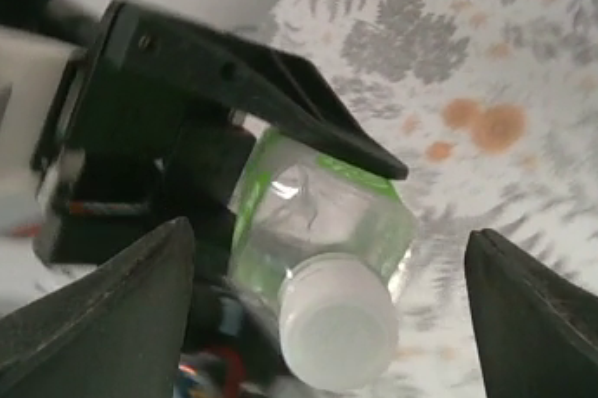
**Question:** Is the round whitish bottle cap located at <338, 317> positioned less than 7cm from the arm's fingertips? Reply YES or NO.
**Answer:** YES.

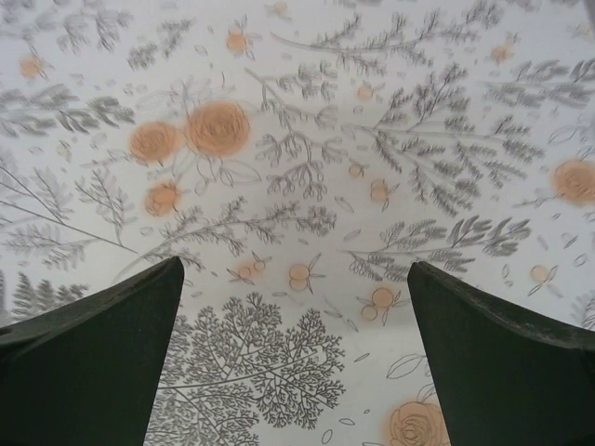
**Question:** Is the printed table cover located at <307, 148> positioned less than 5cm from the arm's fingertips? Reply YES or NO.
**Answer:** NO.

